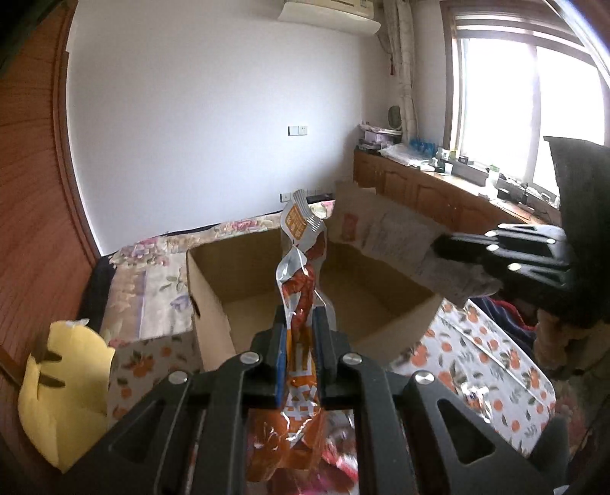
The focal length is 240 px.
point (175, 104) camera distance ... 1.31m
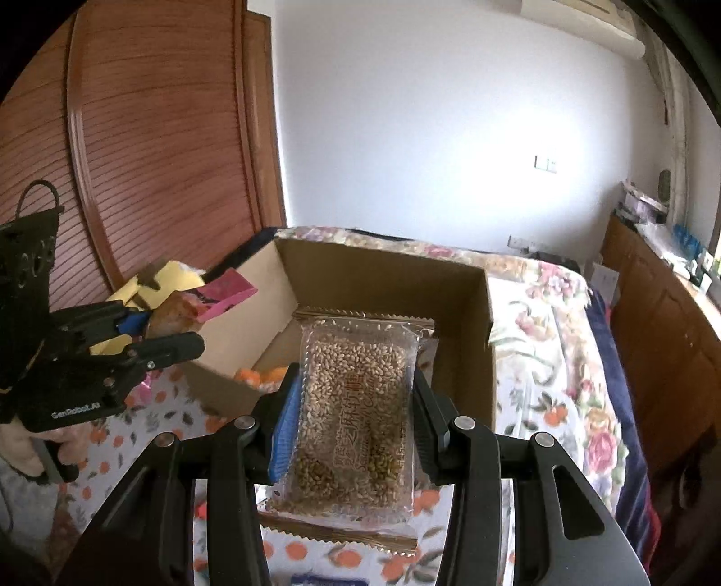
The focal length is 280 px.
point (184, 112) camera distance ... 0.64m
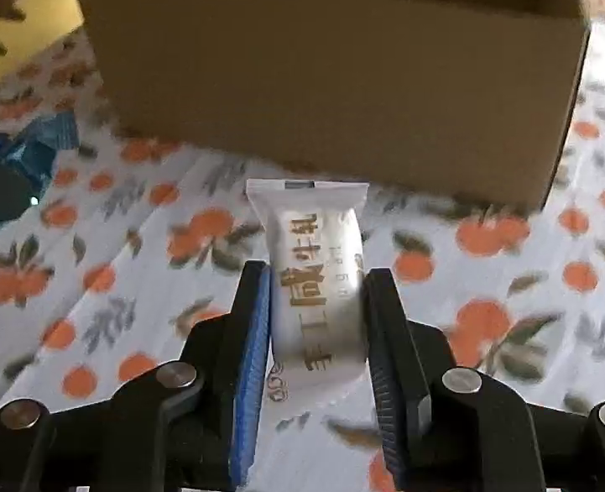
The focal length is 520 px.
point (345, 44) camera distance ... 0.24m
